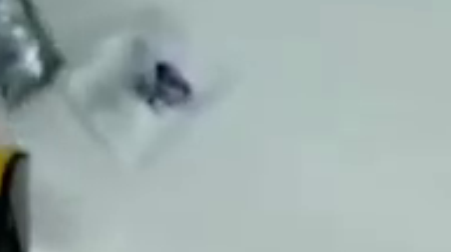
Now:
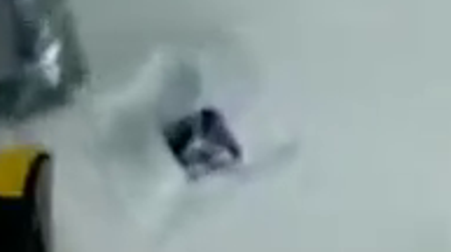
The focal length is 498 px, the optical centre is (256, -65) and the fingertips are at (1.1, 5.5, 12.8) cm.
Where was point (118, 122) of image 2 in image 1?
[91, 88]
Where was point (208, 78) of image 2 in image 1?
[155, 46]
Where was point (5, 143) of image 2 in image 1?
out of view
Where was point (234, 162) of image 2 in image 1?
[186, 98]
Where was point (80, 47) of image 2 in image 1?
[54, 42]
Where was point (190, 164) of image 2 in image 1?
[153, 102]
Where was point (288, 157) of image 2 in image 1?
[227, 91]
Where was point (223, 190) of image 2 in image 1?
[180, 122]
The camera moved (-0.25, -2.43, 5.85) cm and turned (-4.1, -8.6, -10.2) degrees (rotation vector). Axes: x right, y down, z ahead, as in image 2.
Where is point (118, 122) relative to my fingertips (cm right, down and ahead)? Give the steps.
Match in image 1: (91, 88)
Lens distortion: large, but it has little effect on this depth
With the camera's turn undone = (91, 88) rotated by (4.1, 8.6, 10.2) degrees = (153, 21)
Shift in y = 21 − 122 = -101 px
Pixels from centre = 21 − (-65) = 86 px
Depth = (focal length × move down − pixels from centre × move ahead) / shift = (498 × (-2.43) − 86 × 5.85) / (-101) = (-1210.14 − 503.1) / (-101) = -1713.24 / (-101) = 17.0 cm
Right of the camera ≈ -5.1 cm
Down from the camera ≈ 6.9 cm
Offset = (right, down, depth) − fingertips = (-5.1, 6.9, 17.0) − (1.1, 5.5, 12.8) = (-6.2, 1.4, 4.2) cm
Between the fingers? no
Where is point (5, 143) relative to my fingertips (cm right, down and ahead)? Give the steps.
Match in image 1: out of view, so can't triangulate
Estimated depth ≈ 15.8 cm
Right of the camera ≈ -9.4 cm
Down from the camera ≈ 7.8 cm
Offset = (right, down, depth) − fingertips = (-9.4, 7.8, 15.8) − (1.1, 5.5, 12.8) = (-10.5, 2.3, 3.0) cm
Between the fingers? no
